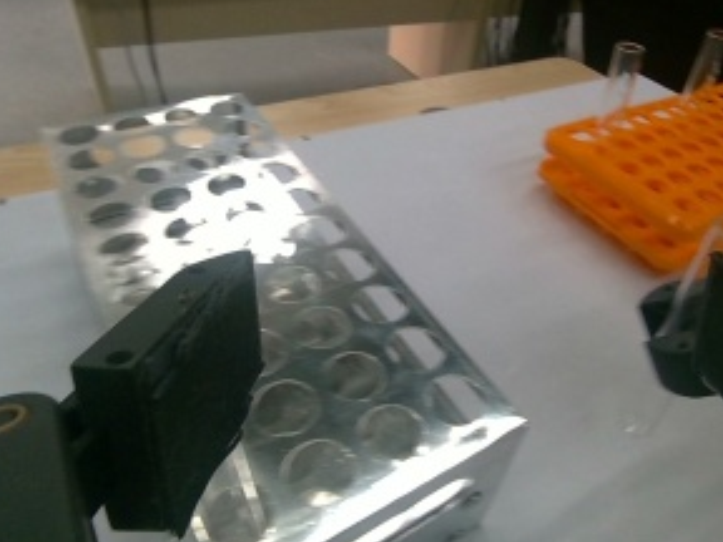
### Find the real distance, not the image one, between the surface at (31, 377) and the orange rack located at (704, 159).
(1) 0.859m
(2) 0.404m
2

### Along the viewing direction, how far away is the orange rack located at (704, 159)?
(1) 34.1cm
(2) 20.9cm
1

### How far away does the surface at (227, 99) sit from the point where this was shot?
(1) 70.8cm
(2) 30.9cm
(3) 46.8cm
2

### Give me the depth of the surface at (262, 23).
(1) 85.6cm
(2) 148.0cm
2

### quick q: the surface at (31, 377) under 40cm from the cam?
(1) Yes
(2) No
1

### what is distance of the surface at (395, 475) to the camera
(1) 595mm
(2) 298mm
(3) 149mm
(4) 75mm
3

